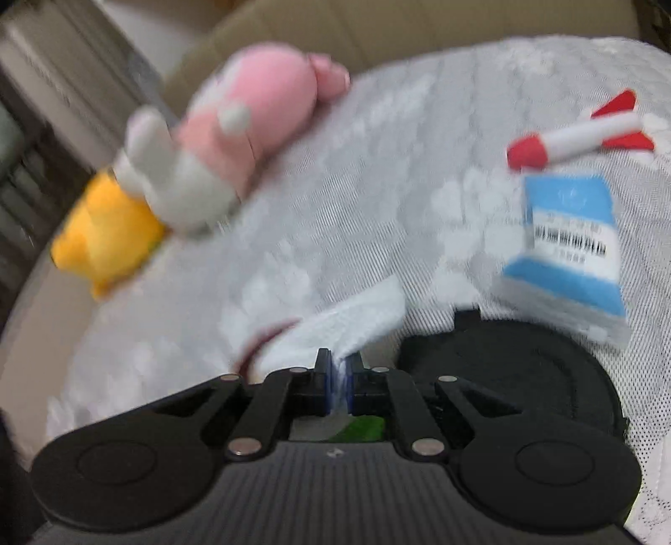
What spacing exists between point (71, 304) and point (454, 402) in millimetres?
1643

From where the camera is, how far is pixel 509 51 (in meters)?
0.396

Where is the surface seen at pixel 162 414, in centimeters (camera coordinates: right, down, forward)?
(-4.1, 3.1, 6.1)

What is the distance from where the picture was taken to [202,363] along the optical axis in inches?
12.63

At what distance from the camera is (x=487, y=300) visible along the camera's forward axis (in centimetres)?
20.3

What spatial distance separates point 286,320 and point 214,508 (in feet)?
0.842

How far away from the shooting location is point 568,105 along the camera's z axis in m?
0.259

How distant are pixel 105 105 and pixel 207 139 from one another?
1.551 meters

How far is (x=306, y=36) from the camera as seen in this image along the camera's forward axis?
60.7 centimetres

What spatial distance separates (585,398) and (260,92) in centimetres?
54.2

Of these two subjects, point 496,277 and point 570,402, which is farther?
point 496,277

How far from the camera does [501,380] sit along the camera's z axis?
145mm

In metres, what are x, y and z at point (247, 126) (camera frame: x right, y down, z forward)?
(-0.130, -0.226, 0.396)

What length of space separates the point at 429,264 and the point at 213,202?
0.355 meters

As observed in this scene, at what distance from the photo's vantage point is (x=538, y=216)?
6.43 inches

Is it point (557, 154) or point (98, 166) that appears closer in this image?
point (557, 154)

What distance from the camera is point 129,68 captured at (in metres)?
1.157

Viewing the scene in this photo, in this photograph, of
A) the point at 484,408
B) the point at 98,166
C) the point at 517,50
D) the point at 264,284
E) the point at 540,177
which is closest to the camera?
the point at 484,408

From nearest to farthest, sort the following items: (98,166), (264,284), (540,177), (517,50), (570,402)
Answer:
(570,402) → (540,177) → (264,284) → (517,50) → (98,166)

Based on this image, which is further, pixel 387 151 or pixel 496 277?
pixel 387 151

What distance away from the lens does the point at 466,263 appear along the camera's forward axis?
0.228 metres

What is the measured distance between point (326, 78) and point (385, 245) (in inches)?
17.70

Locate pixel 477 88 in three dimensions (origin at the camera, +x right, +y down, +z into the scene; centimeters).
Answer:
(21.0, -29.5, 36.9)
